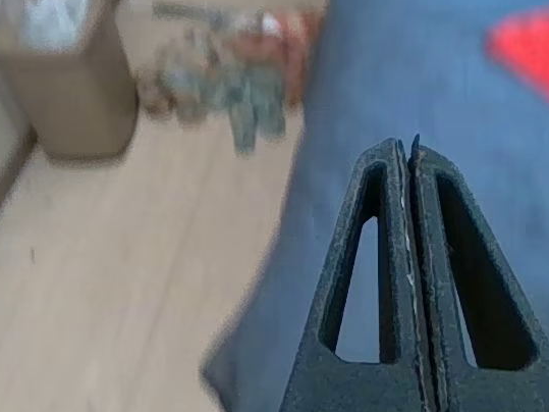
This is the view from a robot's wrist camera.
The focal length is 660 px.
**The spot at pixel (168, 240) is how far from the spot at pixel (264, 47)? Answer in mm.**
490 millimeters.

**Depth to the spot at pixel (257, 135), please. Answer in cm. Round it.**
142 centimeters.

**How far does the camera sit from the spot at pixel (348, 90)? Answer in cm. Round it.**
64 centimeters.

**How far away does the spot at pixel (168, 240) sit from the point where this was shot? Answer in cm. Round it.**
129 centimeters.

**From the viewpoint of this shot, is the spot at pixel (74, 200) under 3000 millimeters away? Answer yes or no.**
Yes.

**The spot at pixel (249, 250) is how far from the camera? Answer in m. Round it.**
1.25 meters.

